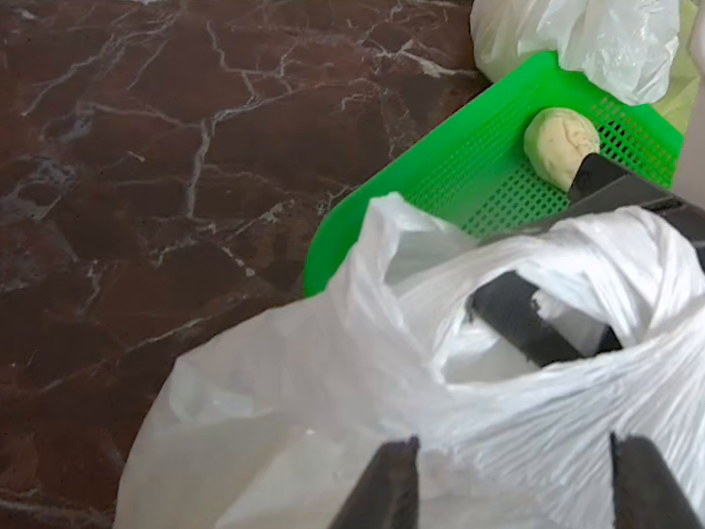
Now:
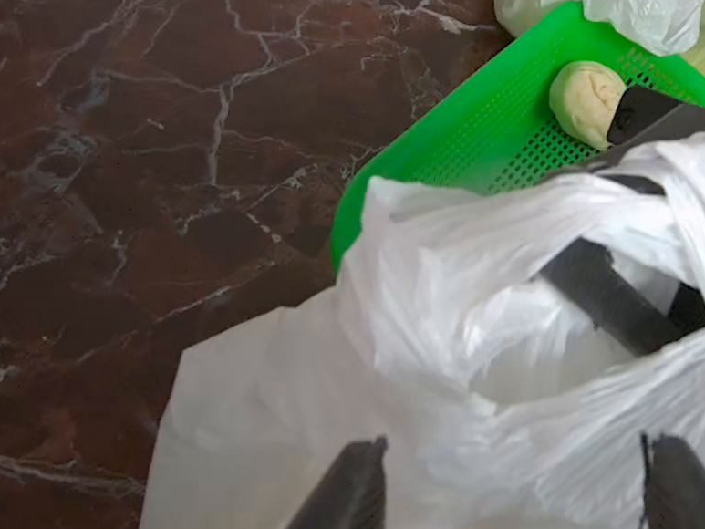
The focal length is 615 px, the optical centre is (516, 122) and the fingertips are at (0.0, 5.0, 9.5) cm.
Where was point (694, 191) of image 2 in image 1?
[608, 258]
